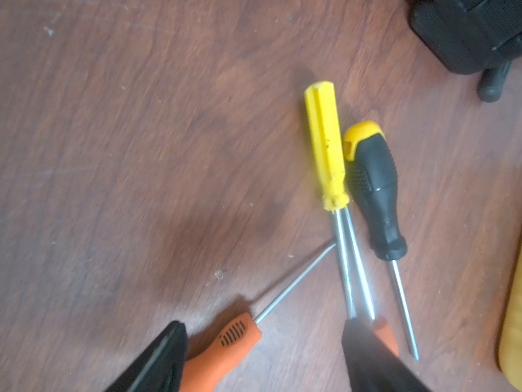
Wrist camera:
Query: How far forward is the black-handled screwdriver at (370, 166), measured from the fingertips along where the gripper points?
(A) 0.061 metres (B) 0.123 metres
Result: A
Query: Work out how far the gripper fingertips are from the orange-handled screwdriver at (207, 368).
(A) 0.019 metres (B) 0.013 metres (C) 0.030 metres (D) 0.046 metres
Result: D
Query: The black-handled screwdriver at (370, 166) sideways from the fingers: how far?
(A) left by 0.061 metres (B) right by 0.061 metres
Result: B
Query: How much up-down offset separates the black-handled screwdriver at (370, 166) from the TCP's approach line in the tool frame?
(A) down by 0.046 metres (B) up by 0.046 metres
Result: B
